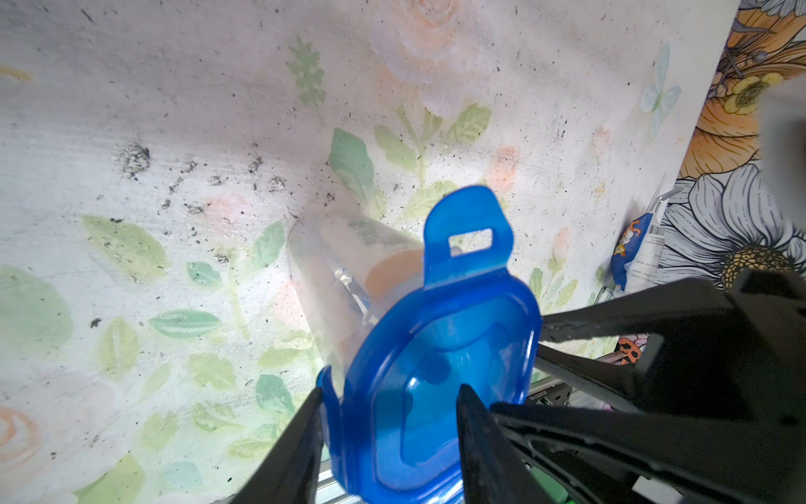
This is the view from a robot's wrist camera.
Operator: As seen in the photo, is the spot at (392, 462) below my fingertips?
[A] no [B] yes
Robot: [B] yes
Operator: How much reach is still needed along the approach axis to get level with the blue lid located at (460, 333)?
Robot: 0.5 in
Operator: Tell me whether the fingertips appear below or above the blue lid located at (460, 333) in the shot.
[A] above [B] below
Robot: [B] below
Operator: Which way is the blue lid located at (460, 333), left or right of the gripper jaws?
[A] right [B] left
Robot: [A] right
